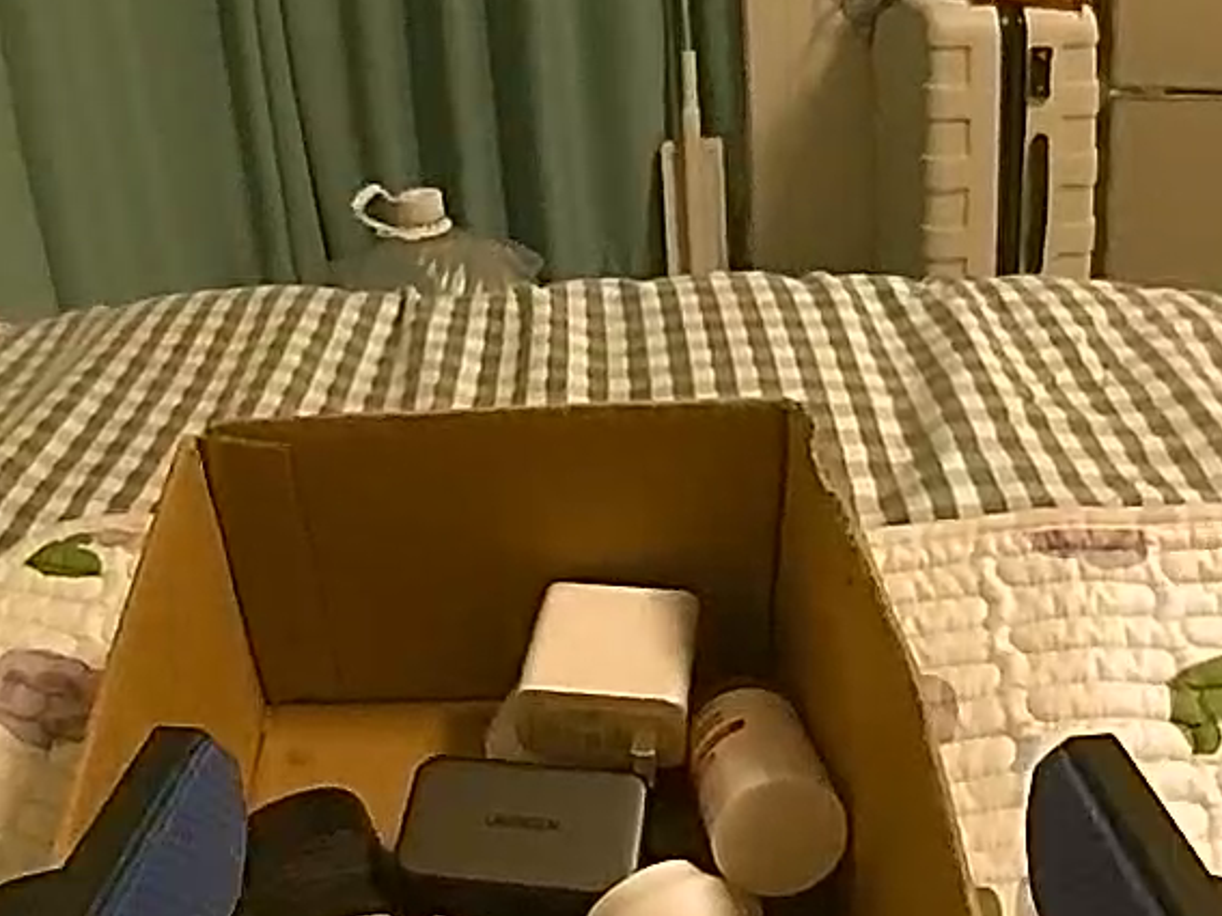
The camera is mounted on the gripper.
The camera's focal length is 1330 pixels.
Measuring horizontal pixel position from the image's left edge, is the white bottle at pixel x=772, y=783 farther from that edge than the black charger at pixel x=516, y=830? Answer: Yes.
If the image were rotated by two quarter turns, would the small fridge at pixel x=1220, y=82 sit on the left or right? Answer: Left.
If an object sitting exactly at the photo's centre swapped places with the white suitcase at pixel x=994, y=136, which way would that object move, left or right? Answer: Right.
